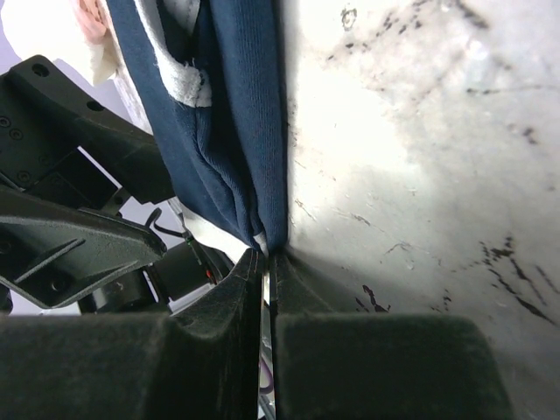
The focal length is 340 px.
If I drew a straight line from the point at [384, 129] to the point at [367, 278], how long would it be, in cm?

4.4

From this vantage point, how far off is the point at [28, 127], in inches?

7.3

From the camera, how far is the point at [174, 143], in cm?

13.1

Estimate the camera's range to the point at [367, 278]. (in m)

0.089

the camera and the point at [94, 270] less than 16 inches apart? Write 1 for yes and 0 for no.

1

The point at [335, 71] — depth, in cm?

6.3

